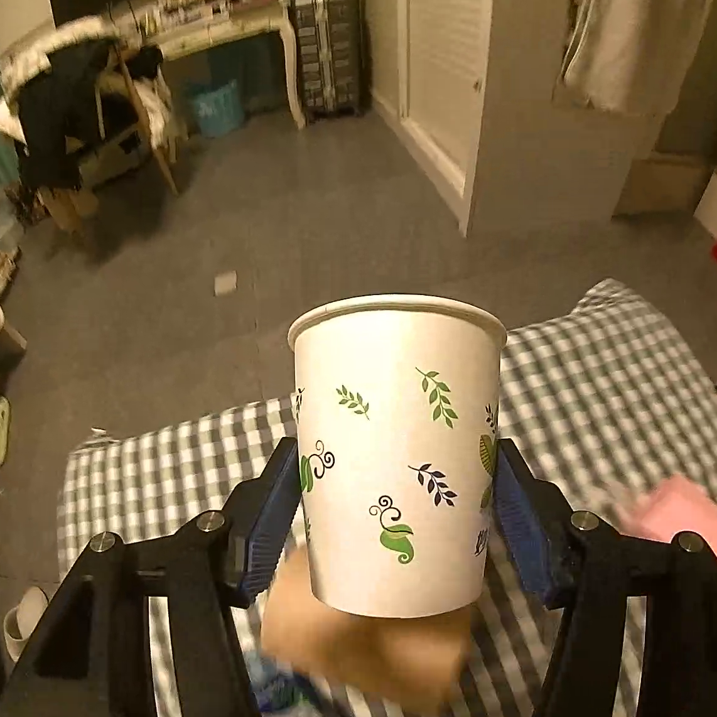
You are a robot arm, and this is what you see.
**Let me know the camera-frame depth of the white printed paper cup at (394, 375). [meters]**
0.089 meters, roughly.

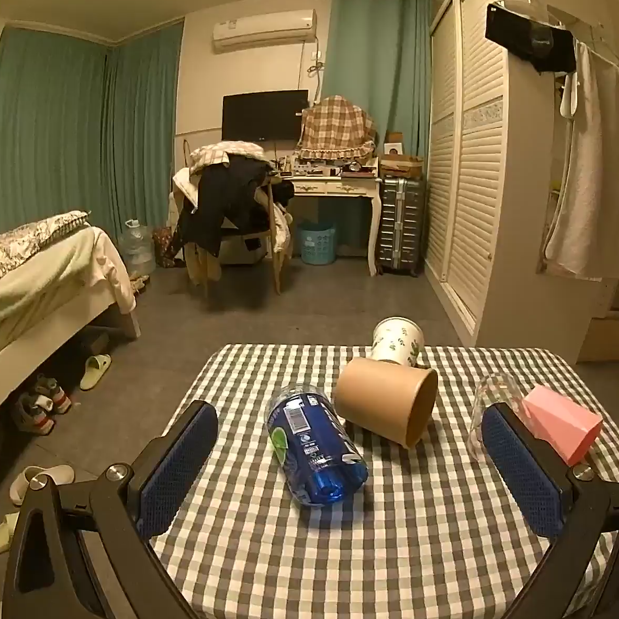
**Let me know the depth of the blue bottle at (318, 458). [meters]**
0.234 meters, roughly.

